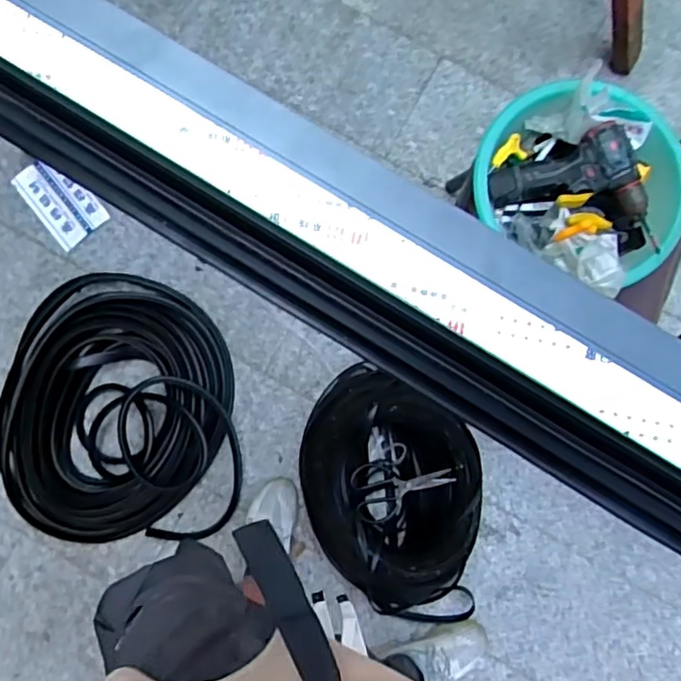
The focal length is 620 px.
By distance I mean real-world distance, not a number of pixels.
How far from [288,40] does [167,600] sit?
53.18 inches

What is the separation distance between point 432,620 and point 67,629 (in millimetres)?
810

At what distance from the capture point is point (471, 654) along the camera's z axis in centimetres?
134.5

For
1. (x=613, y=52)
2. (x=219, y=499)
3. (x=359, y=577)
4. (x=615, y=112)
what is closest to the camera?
(x=615, y=112)

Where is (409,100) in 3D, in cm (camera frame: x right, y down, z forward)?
(16.9, -58.9, 155.0)

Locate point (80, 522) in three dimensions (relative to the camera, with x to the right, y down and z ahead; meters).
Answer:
(-0.571, 0.400, 1.339)

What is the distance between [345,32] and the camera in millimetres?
1563

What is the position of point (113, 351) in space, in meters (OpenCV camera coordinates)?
(-0.514, 0.025, 1.397)

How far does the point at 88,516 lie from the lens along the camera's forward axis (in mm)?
1344

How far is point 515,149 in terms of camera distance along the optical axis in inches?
37.71

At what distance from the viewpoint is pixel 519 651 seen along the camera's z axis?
1388 mm

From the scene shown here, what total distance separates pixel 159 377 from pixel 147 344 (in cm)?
7.9

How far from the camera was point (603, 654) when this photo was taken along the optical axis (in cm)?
140.4

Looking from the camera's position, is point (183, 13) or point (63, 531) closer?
point (63, 531)

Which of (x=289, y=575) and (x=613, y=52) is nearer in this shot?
(x=289, y=575)

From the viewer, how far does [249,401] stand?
141.0 cm

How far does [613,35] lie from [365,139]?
63.5 cm

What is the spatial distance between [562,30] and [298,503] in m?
1.34

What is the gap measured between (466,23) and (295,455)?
1.15 m

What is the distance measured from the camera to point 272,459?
4.587 feet

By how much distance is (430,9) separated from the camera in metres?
1.59

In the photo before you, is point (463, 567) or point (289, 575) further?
point (463, 567)

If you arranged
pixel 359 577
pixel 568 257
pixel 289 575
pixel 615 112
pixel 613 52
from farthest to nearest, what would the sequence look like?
1. pixel 613 52
2. pixel 359 577
3. pixel 615 112
4. pixel 568 257
5. pixel 289 575
